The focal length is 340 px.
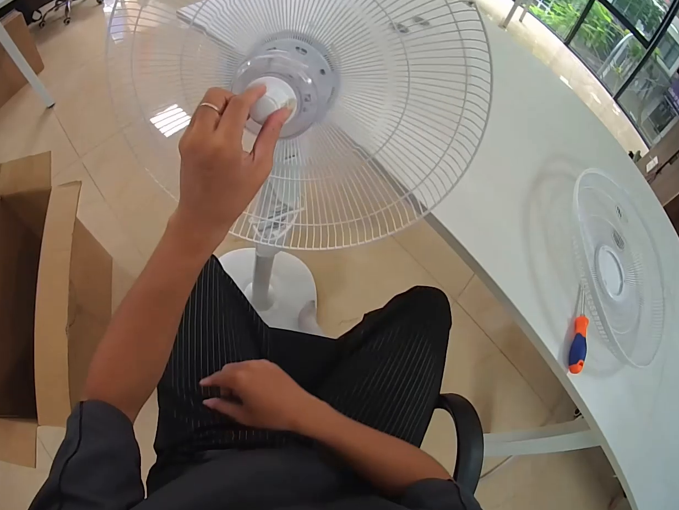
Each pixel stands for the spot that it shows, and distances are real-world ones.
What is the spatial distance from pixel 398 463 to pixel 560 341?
36.1cm

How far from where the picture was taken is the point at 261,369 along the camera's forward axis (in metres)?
0.379

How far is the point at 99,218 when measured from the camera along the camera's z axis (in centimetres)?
119.5

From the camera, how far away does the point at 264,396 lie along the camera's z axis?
0.358 meters

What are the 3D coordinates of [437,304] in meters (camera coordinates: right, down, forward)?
(0.215, 0.109, 0.716)

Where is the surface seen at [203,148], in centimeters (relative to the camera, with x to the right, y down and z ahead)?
(-9.9, -7.9, 22.7)

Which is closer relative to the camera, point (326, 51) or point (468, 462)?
point (326, 51)

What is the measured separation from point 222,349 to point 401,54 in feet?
1.694

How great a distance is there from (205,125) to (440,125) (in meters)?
0.265

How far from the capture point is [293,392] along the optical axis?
0.377 meters

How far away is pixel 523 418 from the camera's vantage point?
128.2 centimetres

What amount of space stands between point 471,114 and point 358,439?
1.281ft

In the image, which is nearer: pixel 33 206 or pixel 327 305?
pixel 33 206

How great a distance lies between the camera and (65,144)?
50.08 inches

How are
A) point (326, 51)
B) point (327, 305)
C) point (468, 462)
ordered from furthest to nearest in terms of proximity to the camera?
point (327, 305) > point (468, 462) > point (326, 51)

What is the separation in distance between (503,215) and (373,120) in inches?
14.76

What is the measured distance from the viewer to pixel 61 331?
0.531 metres

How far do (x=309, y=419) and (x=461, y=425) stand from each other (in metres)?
0.316

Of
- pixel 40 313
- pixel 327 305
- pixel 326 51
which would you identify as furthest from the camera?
pixel 327 305

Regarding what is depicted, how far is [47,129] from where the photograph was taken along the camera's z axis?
1.282 m

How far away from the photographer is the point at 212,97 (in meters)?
0.239

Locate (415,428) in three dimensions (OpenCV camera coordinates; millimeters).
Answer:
(138, 288, 506)
